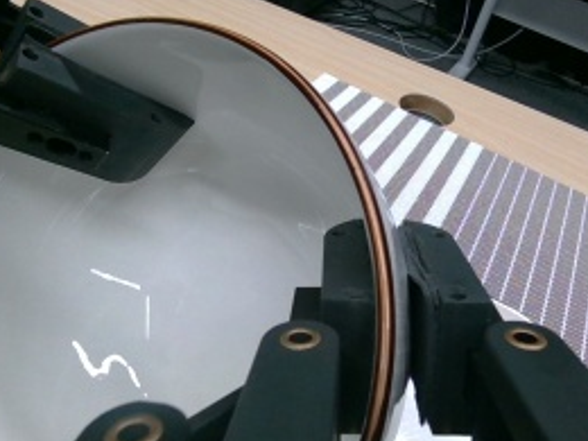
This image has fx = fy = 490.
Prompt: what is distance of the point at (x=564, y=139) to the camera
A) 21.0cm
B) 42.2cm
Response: B

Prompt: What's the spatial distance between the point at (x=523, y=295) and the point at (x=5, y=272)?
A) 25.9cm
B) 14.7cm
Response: A

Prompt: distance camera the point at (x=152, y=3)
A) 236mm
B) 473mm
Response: B

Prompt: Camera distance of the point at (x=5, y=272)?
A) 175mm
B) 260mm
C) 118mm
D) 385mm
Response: C

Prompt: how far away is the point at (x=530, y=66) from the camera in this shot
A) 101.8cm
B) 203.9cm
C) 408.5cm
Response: B

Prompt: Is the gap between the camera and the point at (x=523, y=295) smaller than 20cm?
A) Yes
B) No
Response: B

